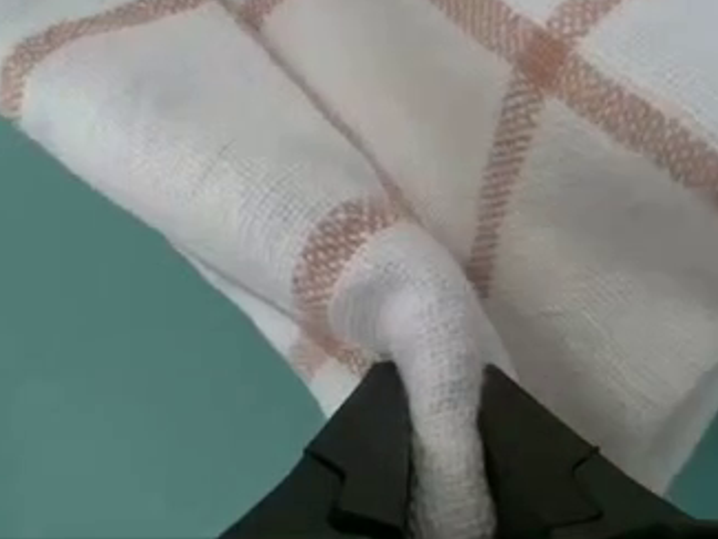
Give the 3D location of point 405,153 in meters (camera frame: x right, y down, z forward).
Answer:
(0.008, -0.021, 0.132)

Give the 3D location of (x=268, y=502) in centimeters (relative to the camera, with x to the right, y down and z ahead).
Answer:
(-0.8, 2.1, 6.4)

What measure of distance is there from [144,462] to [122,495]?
1.7 centimetres

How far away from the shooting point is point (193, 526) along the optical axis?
210 millimetres

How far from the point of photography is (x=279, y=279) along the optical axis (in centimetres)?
10.6

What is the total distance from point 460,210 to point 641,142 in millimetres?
32

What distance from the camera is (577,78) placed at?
12.3 cm

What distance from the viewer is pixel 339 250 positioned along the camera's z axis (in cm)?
10.1

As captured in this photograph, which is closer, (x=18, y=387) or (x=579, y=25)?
(x=579, y=25)

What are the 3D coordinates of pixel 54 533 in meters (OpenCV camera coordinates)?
(-0.108, 0.093, 0.249)

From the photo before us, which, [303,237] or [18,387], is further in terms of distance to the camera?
[18,387]

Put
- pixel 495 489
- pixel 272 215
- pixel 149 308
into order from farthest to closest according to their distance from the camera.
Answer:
pixel 149 308 → pixel 272 215 → pixel 495 489

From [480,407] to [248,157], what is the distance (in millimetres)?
53

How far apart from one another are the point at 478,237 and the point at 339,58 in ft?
0.149

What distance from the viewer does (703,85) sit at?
114mm

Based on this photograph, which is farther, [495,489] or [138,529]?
[138,529]

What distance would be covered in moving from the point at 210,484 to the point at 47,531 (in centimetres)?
8.7

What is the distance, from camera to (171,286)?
0.668 feet

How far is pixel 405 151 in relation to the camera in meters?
0.132

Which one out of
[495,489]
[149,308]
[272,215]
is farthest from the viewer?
[149,308]

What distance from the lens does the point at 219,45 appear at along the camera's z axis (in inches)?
5.10

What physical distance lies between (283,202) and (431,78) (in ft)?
0.151

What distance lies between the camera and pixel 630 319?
0.383ft
